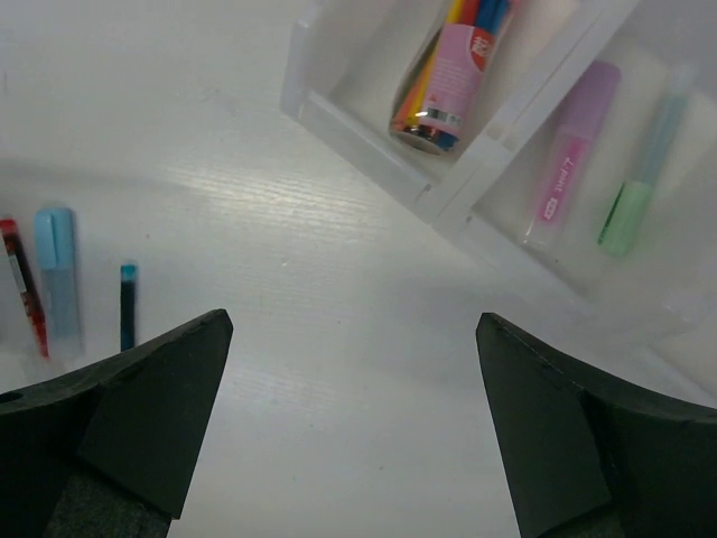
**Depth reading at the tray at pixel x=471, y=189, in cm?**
Relative to the camera, the tray at pixel x=471, y=189 sits at a depth of 23.3 cm.

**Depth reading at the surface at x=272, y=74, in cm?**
Relative to the camera, the surface at x=272, y=74 sits at a depth of 30.3 cm.

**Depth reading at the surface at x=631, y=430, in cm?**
Relative to the camera, the surface at x=631, y=430 sits at a depth of 6.2 cm.

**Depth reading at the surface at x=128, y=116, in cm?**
Relative to the camera, the surface at x=128, y=116 sits at a depth of 31.9 cm.

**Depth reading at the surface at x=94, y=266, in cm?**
Relative to the camera, the surface at x=94, y=266 sits at a depth of 33.4 cm.

